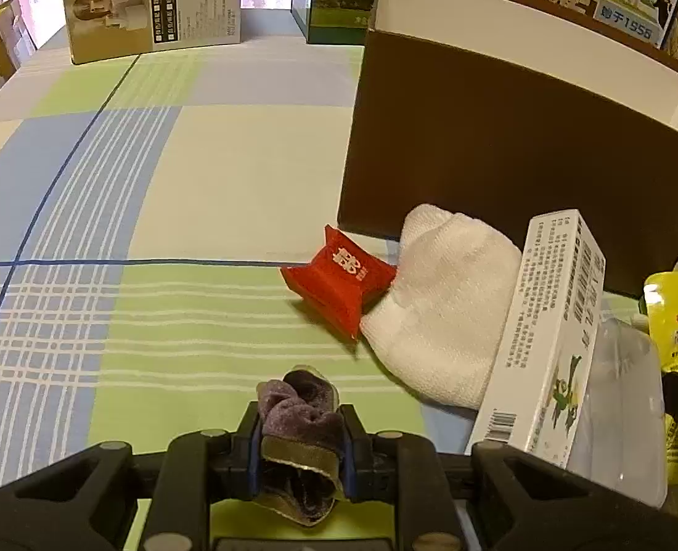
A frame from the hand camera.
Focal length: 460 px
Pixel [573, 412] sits 0.160 meters from the camera.
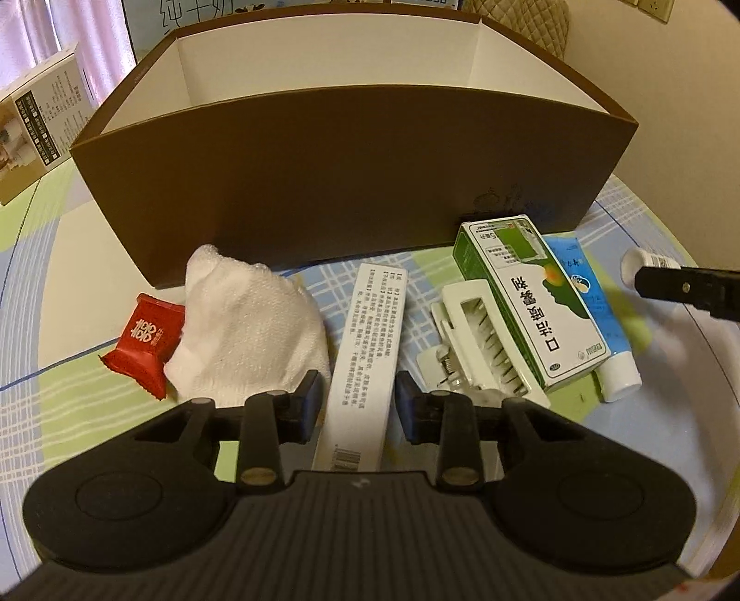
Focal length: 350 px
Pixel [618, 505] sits 0.041 meters from the camera.
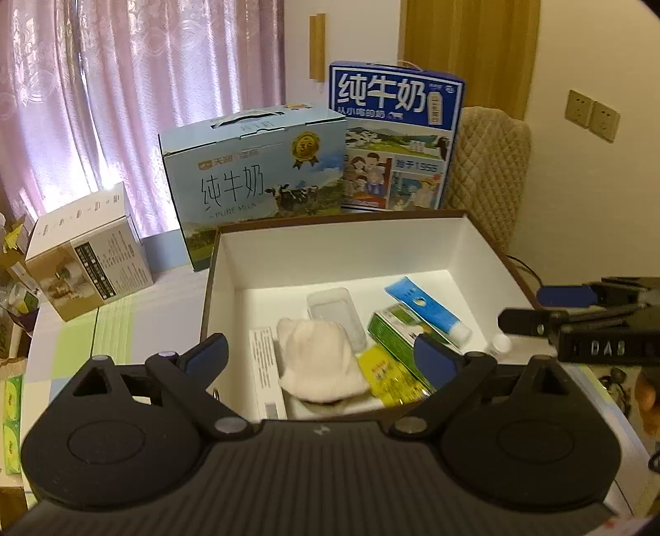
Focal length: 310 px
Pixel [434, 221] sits 0.397 meters from the camera.
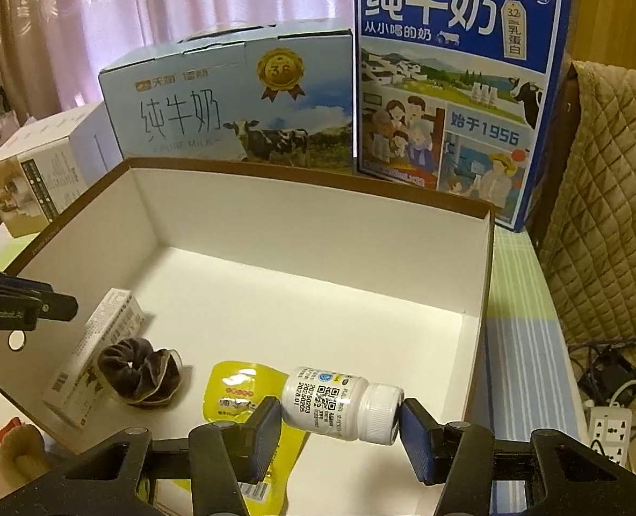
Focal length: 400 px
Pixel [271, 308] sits 0.353 meters from the camera.
